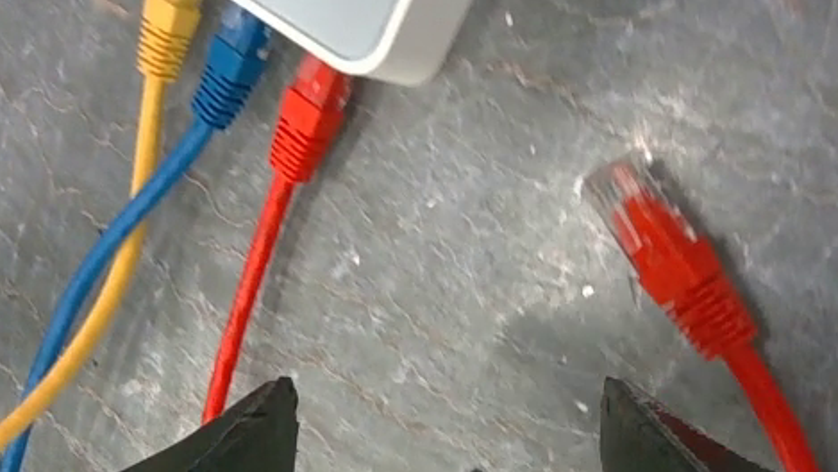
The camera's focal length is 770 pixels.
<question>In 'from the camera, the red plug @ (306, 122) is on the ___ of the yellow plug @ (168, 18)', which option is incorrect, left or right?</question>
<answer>left</answer>
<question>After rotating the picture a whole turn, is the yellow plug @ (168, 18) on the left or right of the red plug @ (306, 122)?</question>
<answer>left</answer>
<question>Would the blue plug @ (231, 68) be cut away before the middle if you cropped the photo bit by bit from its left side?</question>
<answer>yes</answer>
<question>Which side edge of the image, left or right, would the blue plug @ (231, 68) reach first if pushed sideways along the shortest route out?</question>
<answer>left</answer>
